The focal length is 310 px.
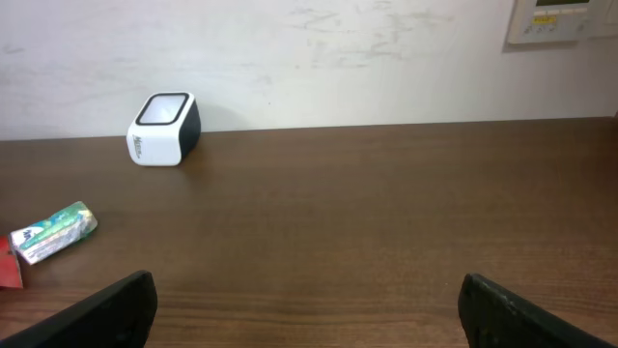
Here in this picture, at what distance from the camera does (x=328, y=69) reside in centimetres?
56.3

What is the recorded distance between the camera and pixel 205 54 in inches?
21.88

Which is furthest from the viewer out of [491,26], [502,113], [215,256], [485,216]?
[502,113]

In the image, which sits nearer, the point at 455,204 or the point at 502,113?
the point at 455,204

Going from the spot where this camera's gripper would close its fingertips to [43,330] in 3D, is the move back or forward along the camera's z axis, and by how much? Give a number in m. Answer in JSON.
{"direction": "back", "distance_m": 0.034}

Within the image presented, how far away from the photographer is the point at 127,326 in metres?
0.082

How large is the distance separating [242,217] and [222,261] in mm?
72

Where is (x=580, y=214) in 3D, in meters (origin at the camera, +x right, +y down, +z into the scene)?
(0.320, 0.048, 0.361)

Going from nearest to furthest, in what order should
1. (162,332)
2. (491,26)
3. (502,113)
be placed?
(162,332), (491,26), (502,113)

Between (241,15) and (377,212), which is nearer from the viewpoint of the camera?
(377,212)

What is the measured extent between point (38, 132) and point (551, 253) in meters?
0.891

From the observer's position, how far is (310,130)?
2.025ft

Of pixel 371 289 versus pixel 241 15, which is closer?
pixel 371 289

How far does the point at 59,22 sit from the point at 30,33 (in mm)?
61

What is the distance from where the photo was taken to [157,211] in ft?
1.345

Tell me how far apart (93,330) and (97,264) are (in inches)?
12.76

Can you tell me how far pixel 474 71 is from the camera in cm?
55.7

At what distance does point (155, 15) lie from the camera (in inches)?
20.62

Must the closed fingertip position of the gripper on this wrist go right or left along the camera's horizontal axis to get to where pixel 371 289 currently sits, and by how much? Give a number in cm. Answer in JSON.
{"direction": "right", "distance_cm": 6.0}

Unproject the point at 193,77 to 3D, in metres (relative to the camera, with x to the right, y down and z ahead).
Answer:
(-0.208, -0.176, 0.578)

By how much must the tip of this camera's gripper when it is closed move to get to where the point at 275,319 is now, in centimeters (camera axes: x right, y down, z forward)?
(-2.6, 9.0, 17.1)

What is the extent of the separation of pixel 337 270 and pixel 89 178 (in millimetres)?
429

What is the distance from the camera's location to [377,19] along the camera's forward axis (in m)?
0.518

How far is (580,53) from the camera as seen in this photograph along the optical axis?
1.763 feet

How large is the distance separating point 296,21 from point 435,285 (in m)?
0.448

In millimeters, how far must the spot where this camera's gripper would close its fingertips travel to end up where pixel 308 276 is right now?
219

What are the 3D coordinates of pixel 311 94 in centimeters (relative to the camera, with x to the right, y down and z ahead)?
(1.0, -14.7, 58.9)
